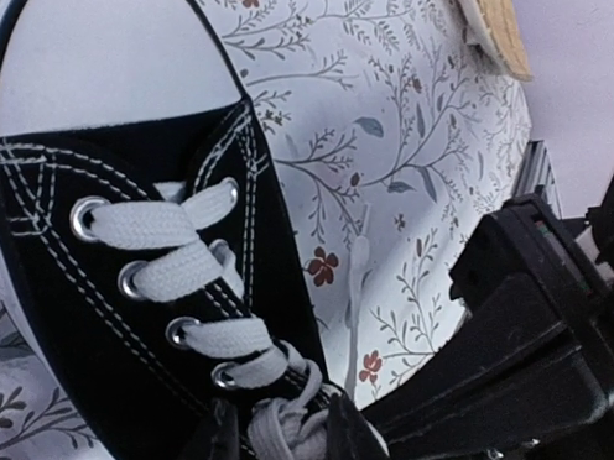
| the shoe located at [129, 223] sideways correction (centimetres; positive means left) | 3.0 |
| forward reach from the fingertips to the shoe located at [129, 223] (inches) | 0.3 |
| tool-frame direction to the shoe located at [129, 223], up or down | up |
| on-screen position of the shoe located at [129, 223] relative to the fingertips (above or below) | above |
